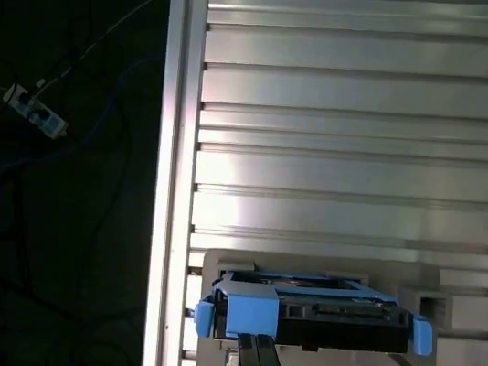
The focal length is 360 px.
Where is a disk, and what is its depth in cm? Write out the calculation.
Position in the image: (335, 318)
Edge pixels: (196, 305), (427, 320)
Size in pixels = sqrt((427 - 196)^2 + (320 - 305)^2) = 231 px
True size: about 11.6 cm
Depth = focal length * true size / size in pixels = 360 * 11.6 / 231 = 18.1 cm
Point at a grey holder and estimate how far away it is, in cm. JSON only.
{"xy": [217, 262], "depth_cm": 33.0}
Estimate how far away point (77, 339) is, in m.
1.191
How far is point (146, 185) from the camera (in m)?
1.201
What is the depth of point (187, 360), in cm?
34.3
